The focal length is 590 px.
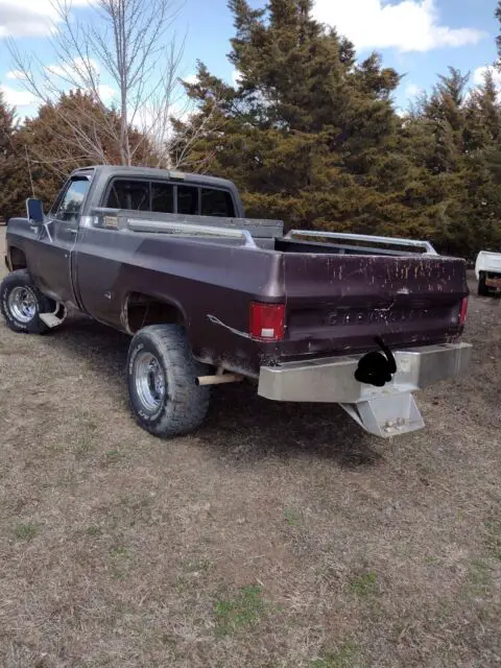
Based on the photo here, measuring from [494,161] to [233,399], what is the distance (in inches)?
420

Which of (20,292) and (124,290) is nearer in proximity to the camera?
(124,290)

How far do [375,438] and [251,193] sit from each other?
9449 millimetres

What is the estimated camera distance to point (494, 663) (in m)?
2.27

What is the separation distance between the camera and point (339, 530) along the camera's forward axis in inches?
121

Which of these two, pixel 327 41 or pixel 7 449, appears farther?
pixel 327 41

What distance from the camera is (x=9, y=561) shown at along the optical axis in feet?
8.94

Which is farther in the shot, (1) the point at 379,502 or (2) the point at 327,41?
(2) the point at 327,41

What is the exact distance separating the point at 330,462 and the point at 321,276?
1338 millimetres

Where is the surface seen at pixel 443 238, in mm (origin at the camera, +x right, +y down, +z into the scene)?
(6009, -2980, 18266)

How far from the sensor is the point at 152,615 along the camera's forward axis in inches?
95.6

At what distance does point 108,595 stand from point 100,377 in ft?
9.91

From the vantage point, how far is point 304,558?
112 inches

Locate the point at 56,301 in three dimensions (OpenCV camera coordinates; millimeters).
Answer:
(-1987, -337, 6008)

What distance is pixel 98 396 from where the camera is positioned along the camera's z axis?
4.86 metres

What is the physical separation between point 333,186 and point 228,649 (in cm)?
1225

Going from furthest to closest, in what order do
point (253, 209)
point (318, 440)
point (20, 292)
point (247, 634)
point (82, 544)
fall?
point (253, 209), point (20, 292), point (318, 440), point (82, 544), point (247, 634)

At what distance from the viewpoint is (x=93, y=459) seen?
373 cm

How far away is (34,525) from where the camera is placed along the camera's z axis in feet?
9.85

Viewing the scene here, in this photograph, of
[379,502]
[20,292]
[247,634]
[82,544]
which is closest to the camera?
[247,634]

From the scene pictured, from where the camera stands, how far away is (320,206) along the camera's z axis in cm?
1294

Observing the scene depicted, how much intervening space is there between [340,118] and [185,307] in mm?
11706

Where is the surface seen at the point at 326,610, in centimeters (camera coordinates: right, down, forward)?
(32, 118, 251)
